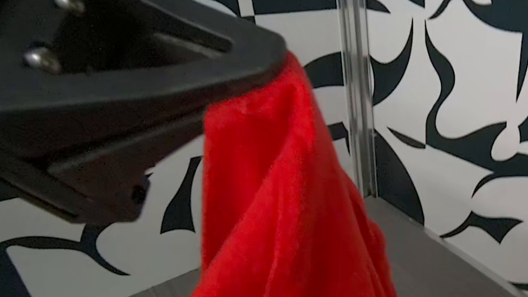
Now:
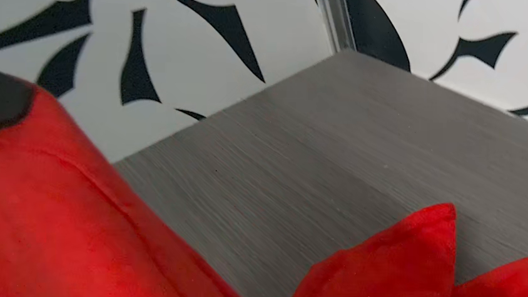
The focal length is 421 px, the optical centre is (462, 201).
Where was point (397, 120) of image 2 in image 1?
[406, 282]
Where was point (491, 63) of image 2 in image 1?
[497, 239]
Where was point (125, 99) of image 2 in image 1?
[163, 228]
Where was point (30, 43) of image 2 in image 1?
hidden
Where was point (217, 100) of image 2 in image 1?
hidden
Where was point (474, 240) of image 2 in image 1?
out of view
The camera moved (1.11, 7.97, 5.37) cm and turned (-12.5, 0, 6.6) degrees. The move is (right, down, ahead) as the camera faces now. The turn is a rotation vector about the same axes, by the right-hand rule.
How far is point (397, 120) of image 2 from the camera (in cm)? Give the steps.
Match in image 1: (406, 282)
Lens distortion: small, but non-square pixels can throw off triangulation
Estimated depth ≈ 53.1 cm
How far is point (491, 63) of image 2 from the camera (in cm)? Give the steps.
Match in image 1: (497, 239)
Lens distortion: small, but non-square pixels can throw off triangulation
Estimated depth ≈ 54.1 cm
